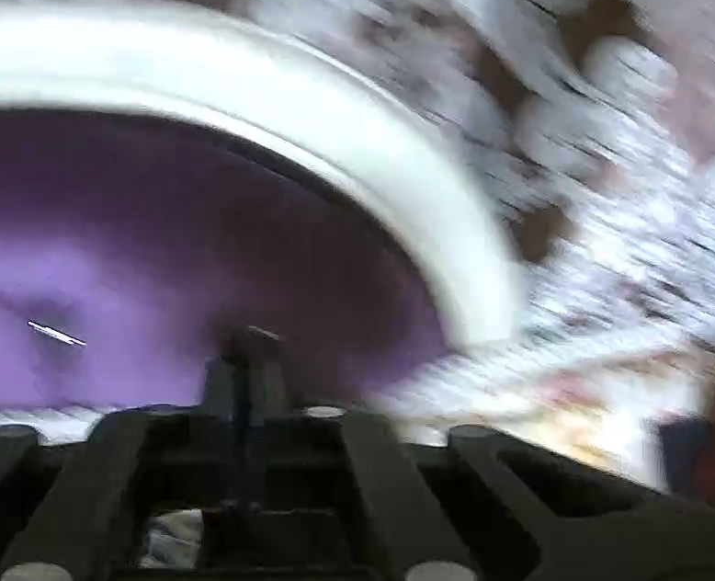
(1) What depth would a depth sensor at the camera report for the spot at pixel (58,165), in inches?
Solution: The camera is separated from the spot at pixel (58,165) by 9.6 in.
(2) Estimate the camera's range to the spot at pixel (284,446). Use inches.
Solution: Seen from the camera, the spot at pixel (284,446) lies at a depth of 3.8 in.
(3) camera to the spot at pixel (138,41) distance pls
Use inches.
Solution: The spot at pixel (138,41) is at a depth of 9.2 in.
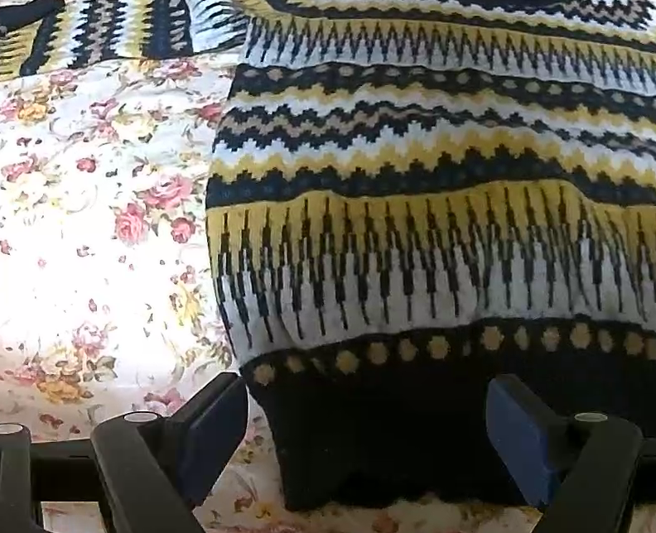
(4) What depth would a depth sensor at the camera report for the spot at pixel (120,528), in inches?
Solution: The camera is separated from the spot at pixel (120,528) by 2.8 in.
(5) Estimate the camera's range to the spot at pixel (420,501). Use inches.
Solution: Seen from the camera, the spot at pixel (420,501) lies at a depth of 10.1 in.
(6) camera to the spot at pixel (448,100) distance pls
Use inches.
Solution: The spot at pixel (448,100) is at a depth of 14.9 in.
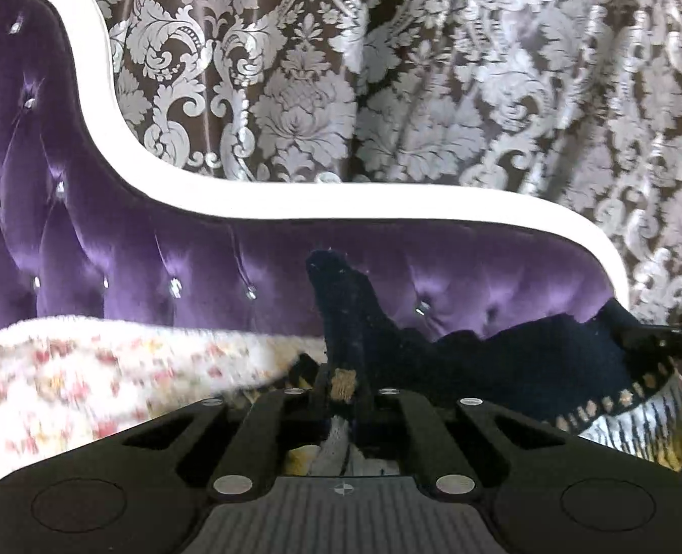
(7) What depth would a depth sensor at the camera report for the spot at pixel (620,146), in inches?
Solution: The camera is separated from the spot at pixel (620,146) by 15.8 in.
(8) Estimate the camera's range to the spot at pixel (47,191). Use inches.
Solution: Seen from the camera, the spot at pixel (47,191) lies at a depth of 12.7 in.
(9) camera to the spot at pixel (527,163) distance pls
Use inches.
Solution: The spot at pixel (527,163) is at a depth of 16.4 in.
